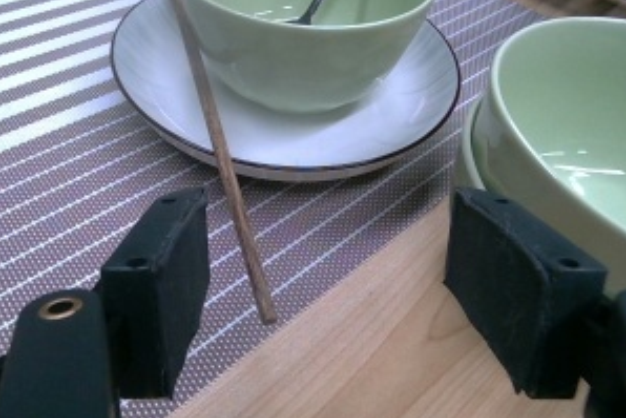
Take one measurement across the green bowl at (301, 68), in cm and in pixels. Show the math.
Real size ≈ 9.6 cm
Opposite edges: (196, 28), (419, 28)
Size in the image = 419 − 196 = 223 px
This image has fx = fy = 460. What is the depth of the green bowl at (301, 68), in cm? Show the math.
Distance = focal length × real size ÷ size in the image = 460 × 9.6 ÷ 223 = 19.8 cm
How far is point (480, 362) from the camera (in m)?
0.170
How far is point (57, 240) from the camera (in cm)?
18.9
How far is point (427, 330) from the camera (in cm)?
17.6
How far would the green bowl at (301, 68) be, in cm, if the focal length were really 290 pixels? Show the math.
Distance = focal length × real size ÷ size in the image = 290 × 9.6 ÷ 223 = 12.5 cm
